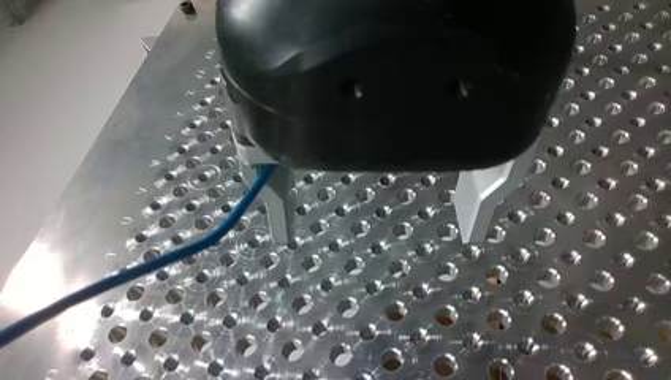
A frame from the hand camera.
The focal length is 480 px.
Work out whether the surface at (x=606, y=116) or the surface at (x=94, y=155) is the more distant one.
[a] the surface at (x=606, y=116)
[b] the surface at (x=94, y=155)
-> b
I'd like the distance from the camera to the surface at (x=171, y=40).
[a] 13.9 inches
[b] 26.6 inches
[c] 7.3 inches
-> a
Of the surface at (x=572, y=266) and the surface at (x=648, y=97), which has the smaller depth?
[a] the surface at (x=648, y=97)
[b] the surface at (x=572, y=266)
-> b
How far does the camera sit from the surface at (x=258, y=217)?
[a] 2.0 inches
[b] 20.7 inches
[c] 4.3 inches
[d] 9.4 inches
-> d
